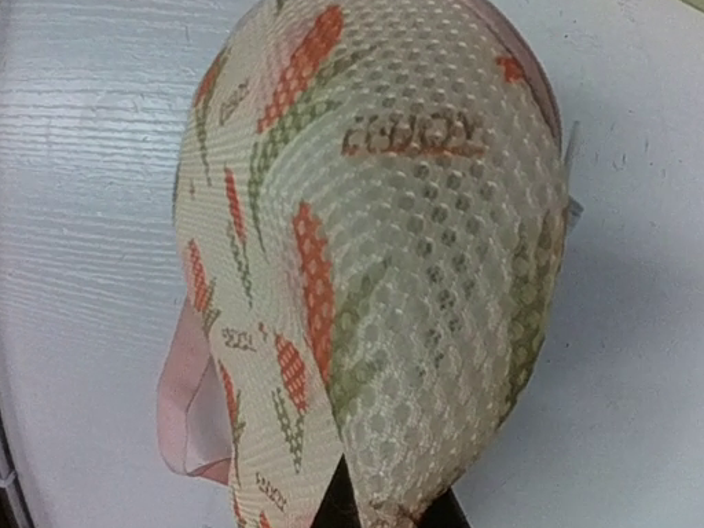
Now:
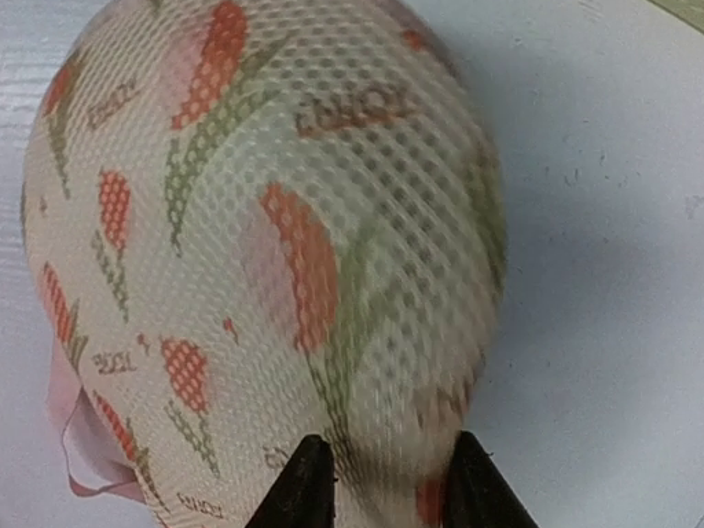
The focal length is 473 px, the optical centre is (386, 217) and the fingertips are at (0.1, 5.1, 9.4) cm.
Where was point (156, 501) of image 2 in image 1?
[235, 476]
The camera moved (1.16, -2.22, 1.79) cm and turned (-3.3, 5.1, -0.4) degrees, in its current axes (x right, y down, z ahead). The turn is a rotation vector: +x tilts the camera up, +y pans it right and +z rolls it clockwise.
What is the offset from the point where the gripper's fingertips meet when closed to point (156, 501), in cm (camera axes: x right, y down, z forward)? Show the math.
Match in image 1: (235, 476)
Lens distortion: too large to triangulate
Depth ≈ 13.5 cm
Right of the camera ≈ -8.3 cm
Down from the camera ≈ 10.2 cm
From the fingertips = (right, down, depth) − fingertips = (-8.3, 10.2, 13.5) − (0.1, 5.1, 9.4) = (-8.4, 5.1, 4.1) cm
Between the fingers? no
